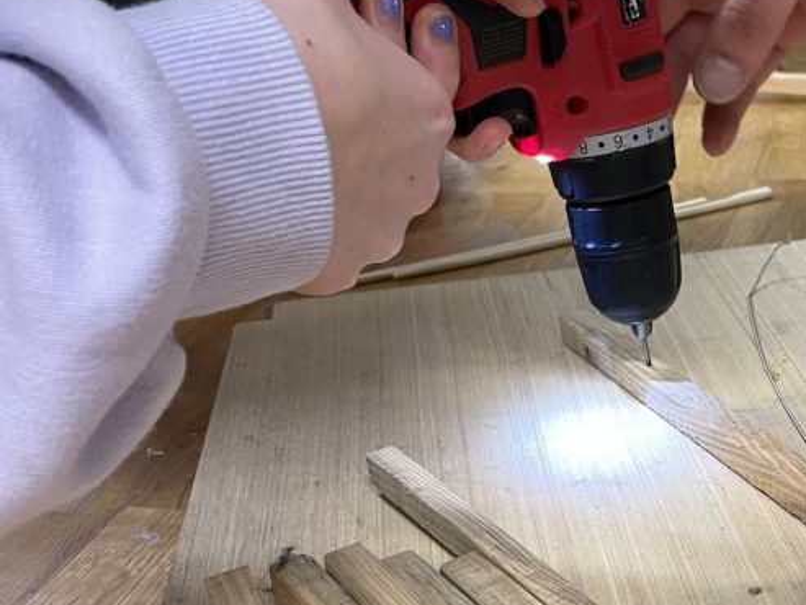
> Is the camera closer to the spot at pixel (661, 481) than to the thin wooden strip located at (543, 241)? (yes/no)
Yes
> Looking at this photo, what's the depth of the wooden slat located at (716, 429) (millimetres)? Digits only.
776
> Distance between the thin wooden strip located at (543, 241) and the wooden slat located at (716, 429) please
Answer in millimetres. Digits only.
281
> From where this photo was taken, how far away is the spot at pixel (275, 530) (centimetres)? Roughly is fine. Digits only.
75
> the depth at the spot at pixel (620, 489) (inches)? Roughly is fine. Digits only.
30
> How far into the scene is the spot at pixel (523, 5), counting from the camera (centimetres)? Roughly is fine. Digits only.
77
